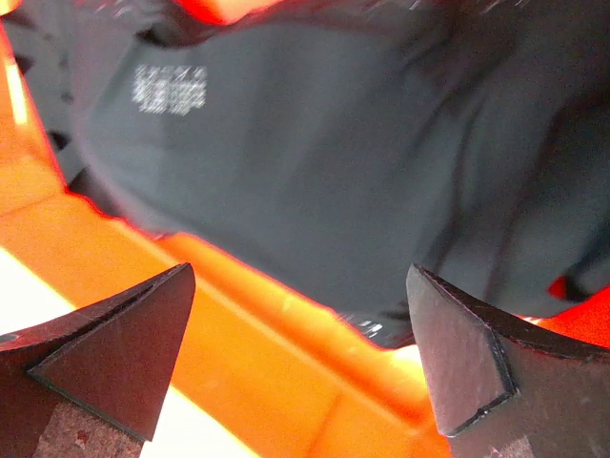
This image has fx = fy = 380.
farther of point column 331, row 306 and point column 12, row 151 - Point column 12, row 151
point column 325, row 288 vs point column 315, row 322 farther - Point column 315, row 322
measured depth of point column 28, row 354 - 6.4 cm
